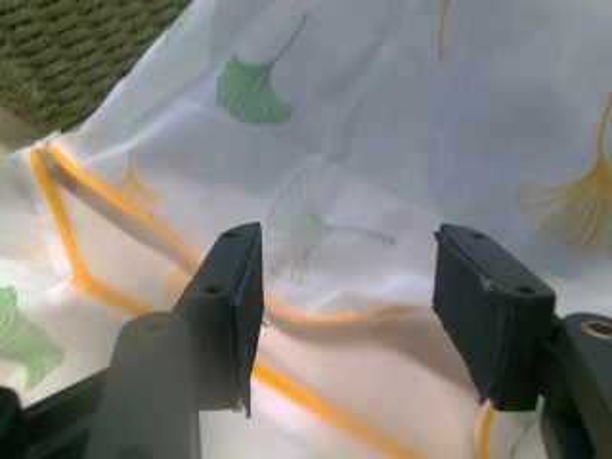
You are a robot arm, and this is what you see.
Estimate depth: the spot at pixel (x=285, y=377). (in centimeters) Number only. 18.2
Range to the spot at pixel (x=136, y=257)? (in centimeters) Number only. 24.5
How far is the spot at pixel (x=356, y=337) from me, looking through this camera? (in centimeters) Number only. 18.8
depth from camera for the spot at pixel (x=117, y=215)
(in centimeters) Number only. 26.9
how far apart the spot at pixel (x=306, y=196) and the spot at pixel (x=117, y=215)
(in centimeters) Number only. 12.5
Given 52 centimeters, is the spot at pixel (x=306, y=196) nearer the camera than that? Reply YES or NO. YES
